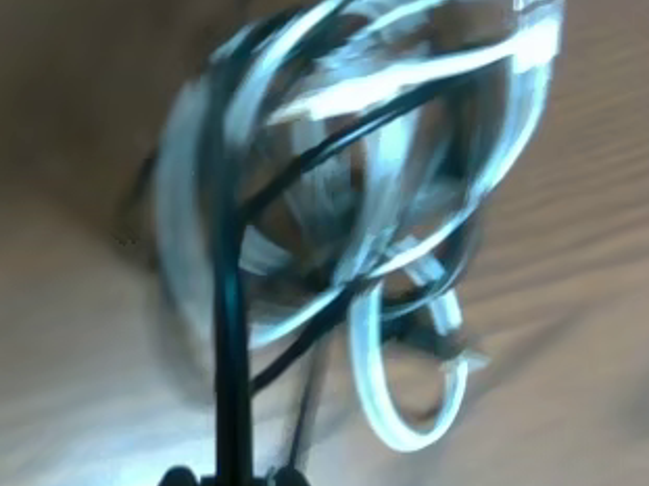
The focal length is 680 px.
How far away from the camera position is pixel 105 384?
205 mm

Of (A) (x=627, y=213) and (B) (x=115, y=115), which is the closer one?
(B) (x=115, y=115)

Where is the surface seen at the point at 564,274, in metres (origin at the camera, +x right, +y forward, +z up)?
(0.085, 0.257, -0.012)

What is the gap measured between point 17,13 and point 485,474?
0.719ft

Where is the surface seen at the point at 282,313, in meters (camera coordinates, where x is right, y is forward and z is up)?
(-0.014, 0.211, -0.022)

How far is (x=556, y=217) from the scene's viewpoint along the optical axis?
0.257 meters

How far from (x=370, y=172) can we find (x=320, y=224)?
2.2 cm

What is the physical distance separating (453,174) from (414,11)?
0.058 metres

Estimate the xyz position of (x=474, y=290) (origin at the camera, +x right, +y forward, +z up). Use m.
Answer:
(0.051, 0.246, -0.017)

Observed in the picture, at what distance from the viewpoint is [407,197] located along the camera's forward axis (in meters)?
0.219

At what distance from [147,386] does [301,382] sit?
51 millimetres

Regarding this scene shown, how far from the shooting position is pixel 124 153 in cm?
21.2

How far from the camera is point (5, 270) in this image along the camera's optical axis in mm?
198

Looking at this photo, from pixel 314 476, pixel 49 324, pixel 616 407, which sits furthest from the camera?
pixel 616 407

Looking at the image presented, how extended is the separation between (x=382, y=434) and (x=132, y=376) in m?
0.087

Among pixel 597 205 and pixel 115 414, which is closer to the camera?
pixel 115 414

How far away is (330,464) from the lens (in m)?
0.226

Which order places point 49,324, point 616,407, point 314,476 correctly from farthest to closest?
point 616,407 → point 314,476 → point 49,324

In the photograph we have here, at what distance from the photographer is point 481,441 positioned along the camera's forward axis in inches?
9.56

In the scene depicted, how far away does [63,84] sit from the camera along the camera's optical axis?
0.207 meters

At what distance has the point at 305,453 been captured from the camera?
223 mm

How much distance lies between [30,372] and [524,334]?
16.9cm

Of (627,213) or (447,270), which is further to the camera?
(627,213)
